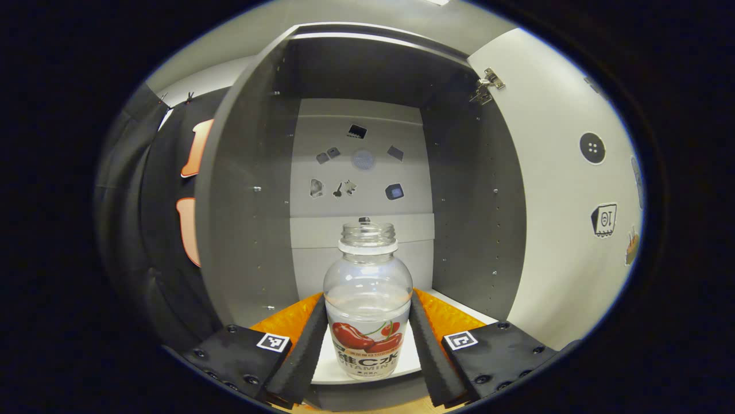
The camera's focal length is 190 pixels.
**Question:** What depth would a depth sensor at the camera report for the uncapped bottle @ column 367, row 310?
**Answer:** Approximately 3.8 inches.

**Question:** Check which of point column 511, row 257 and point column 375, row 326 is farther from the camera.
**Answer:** Point column 511, row 257.

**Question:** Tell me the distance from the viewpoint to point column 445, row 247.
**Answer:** Approximately 15.3 inches.

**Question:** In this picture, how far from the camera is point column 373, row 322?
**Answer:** Approximately 3.7 inches.

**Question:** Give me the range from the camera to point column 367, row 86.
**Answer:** Approximately 14.8 inches.

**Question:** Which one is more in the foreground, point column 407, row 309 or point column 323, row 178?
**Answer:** Point column 407, row 309.

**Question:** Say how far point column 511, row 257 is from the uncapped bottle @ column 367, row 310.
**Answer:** Approximately 9.8 inches.

